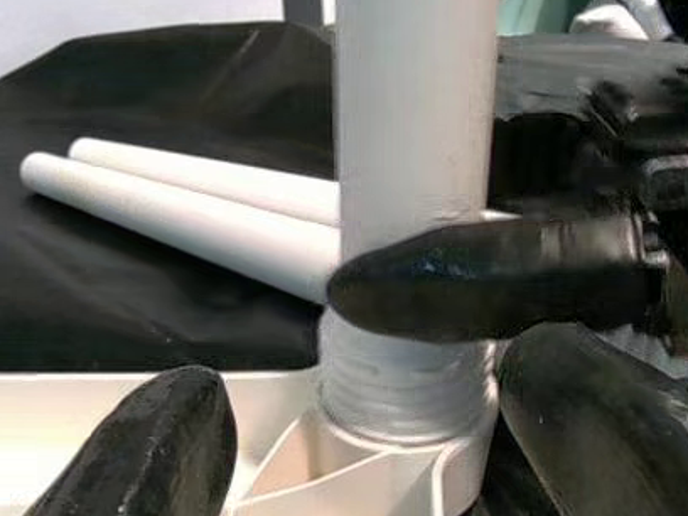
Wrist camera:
**Question:** Between the spot at column 213, row 471 and the spot at column 279, row 444, which is at greater depth? Reply in plain English.
**Answer:** The spot at column 279, row 444 is more distant.

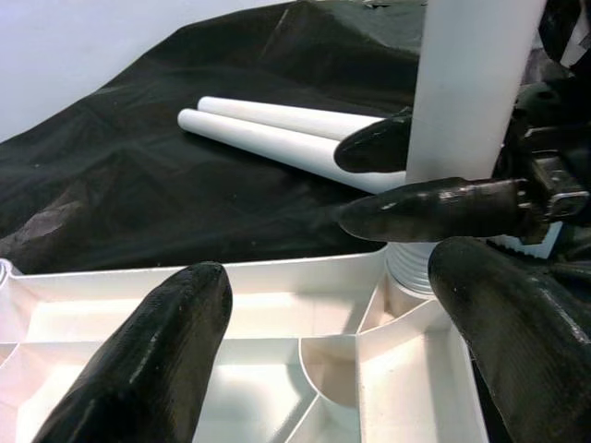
**Question:** Between the spot at column 499, row 21 and the spot at column 283, row 44, which is at greater depth? Reply in plain English.
**Answer:** The spot at column 283, row 44 is more distant.

